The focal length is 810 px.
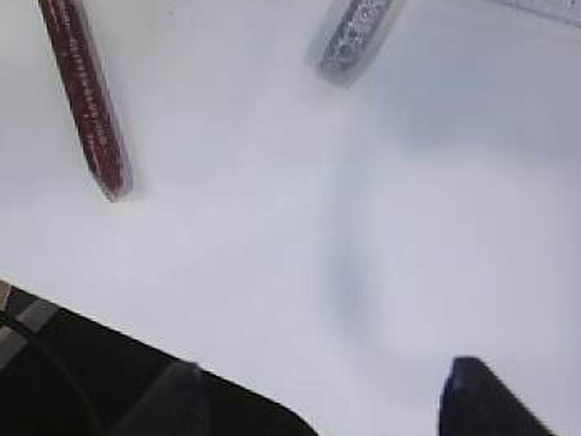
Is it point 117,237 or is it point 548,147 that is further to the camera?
point 117,237

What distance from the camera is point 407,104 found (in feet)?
1.09

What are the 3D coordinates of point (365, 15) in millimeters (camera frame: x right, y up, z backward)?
(30, 81, -327)

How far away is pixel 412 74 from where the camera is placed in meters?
0.33

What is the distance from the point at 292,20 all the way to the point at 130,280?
0.13m

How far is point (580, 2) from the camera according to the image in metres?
0.32

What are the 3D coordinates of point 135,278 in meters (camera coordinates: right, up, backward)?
(-0.068, -0.027, -0.363)

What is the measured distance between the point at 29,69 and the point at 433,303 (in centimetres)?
20.4

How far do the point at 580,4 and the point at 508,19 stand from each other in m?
0.03

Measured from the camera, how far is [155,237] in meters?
0.36

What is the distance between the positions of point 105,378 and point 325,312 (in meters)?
0.29

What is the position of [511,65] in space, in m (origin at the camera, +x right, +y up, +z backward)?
(0.089, 0.061, -0.324)

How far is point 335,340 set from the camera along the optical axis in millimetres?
346

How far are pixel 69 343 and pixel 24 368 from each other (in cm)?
5.8

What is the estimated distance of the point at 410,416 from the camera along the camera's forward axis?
34.2cm

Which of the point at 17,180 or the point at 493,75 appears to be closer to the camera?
the point at 493,75

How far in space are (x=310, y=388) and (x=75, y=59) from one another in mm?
171

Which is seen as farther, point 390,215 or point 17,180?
point 17,180

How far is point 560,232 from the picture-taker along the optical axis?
324 millimetres

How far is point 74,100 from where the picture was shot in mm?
349

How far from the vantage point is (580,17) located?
0.32 metres
